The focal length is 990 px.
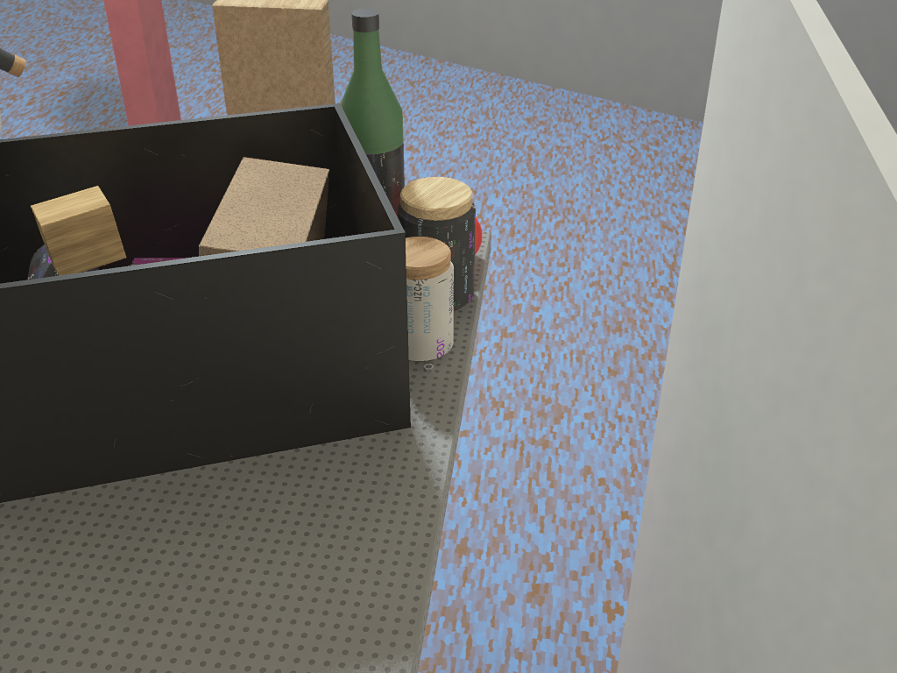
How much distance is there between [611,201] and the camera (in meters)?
3.353

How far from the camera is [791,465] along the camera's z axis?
664 millimetres

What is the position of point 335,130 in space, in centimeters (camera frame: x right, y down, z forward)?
(-12.6, -22.8, 109.8)

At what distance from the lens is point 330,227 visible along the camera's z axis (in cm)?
116.5

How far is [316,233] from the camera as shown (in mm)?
1017

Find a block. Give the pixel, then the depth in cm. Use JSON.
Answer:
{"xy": [79, 231], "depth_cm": 90.6}

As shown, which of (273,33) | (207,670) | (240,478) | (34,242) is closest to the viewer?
(207,670)

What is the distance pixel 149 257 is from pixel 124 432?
29.5 centimetres

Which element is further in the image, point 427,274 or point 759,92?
point 427,274

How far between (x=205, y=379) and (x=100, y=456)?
12.3cm

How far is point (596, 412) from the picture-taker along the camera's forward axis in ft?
8.014

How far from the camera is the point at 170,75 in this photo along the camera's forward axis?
128.14 inches

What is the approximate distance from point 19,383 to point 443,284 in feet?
1.349

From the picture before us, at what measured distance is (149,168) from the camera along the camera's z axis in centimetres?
106.5

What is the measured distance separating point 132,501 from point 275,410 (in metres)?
0.151

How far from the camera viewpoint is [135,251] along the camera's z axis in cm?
111.4

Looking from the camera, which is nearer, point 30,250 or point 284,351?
point 284,351

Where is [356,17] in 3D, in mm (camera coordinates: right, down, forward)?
(-101, -348, 1082)
